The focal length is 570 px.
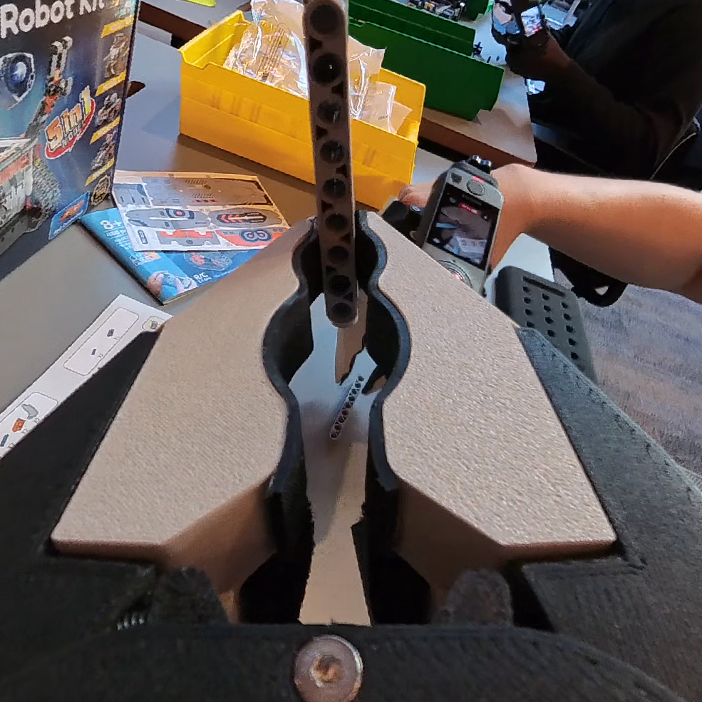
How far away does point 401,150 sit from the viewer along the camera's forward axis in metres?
0.622

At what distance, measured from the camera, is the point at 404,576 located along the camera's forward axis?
1.271 ft

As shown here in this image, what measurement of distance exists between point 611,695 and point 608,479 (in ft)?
0.087

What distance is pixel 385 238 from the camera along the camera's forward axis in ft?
0.391

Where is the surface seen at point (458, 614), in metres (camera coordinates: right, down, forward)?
(0.011, 0.025, 0.062)

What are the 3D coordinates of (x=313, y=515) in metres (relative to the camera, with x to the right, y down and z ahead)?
(-0.025, 0.103, 0.396)

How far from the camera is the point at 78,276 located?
1.512ft

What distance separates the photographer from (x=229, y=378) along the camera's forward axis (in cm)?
8.7

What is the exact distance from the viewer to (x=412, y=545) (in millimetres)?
76

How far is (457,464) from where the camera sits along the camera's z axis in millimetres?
76

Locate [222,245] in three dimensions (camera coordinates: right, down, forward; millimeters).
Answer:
(-125, -106, 543)

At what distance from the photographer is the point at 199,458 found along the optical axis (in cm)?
7.7

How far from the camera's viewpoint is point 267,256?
113 mm
